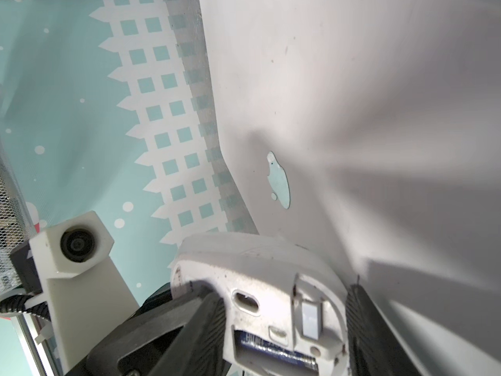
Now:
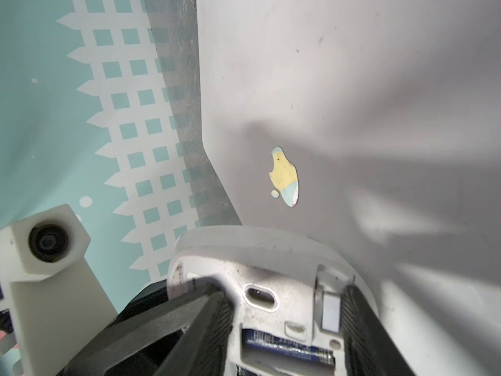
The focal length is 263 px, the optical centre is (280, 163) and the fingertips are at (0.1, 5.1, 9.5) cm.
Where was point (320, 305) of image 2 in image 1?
[299, 312]
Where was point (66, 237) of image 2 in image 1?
[92, 240]
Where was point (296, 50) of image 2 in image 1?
[272, 60]
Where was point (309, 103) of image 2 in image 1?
[287, 111]
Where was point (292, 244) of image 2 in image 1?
[275, 252]
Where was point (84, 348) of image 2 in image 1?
[104, 338]
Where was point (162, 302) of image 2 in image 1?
[167, 301]
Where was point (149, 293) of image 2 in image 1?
[162, 292]
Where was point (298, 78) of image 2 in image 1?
[276, 86]
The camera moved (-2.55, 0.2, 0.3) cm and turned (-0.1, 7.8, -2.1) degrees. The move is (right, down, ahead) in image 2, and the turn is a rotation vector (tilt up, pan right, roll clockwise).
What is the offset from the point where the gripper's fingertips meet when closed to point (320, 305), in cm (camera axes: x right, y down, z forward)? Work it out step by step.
In image 1: (299, 312)
Lens distortion: small
Corrected for the turn = (299, 312) rotated by (0.1, -7.8, 2.1) degrees = (258, 311)
Parallax in x = 258 - 320 = -62 px
Pixels from centre = 258 - 280 = -22 px
Depth = (focal length * move right - pixels from centre * move ahead) / parallax = (263 * (-2.55) - (-22) * 0.3) / (-62) = (-670.65 - (-6.6)) / (-62) = -664.05 / (-62) = 10.7 cm
Right of the camera ~ 1.6 cm
Down from the camera ~ 5.4 cm
From the fingertips = (right, down, depth) - fingertips = (1.6, 5.4, 10.7) - (0.1, 5.1, 9.5) = (1.5, 0.3, 1.2) cm
Between the fingers? maybe
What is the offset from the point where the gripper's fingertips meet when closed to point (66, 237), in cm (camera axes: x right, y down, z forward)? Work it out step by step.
In image 1: (92, 240)
Lens distortion: small
Corrected for the turn = (92, 240) rotated by (0.1, -7.8, 2.1) degrees = (29, 240)
Parallax in x = 29 - 66 = -37 px
Pixels from centre = 29 - 280 = -251 px
Depth = (focal length * move right - pixels from centre * move ahead) / parallax = (263 * (-2.55) - (-251) * 0.3) / (-37) = (-670.65 - (-75.3)) / (-37) = -595.35 / (-37) = 16.1 cm
Right of the camera ~ -13.2 cm
Down from the camera ~ 4.2 cm
From the fingertips = (right, down, depth) - fingertips = (-13.2, 4.2, 16.1) - (0.1, 5.1, 9.5) = (-13.3, -0.9, 6.6) cm
Between the fingers? no
